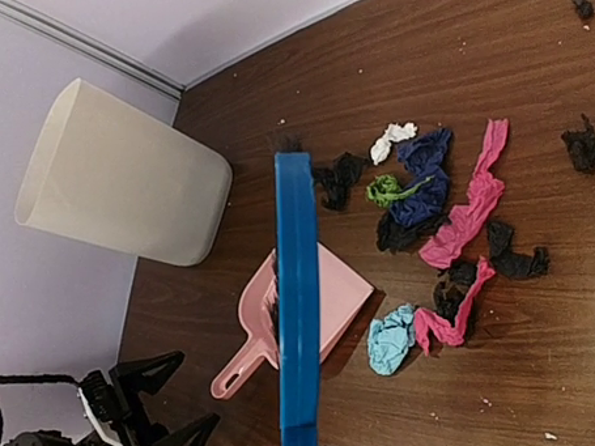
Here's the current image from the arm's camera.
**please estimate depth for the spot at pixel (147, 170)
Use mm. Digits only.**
548

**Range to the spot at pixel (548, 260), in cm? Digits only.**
30.8

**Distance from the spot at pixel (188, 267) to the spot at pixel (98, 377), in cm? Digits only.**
30.4

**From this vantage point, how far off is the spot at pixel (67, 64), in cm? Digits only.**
79.5

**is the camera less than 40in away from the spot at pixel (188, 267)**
yes

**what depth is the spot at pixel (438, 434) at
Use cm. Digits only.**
32.8

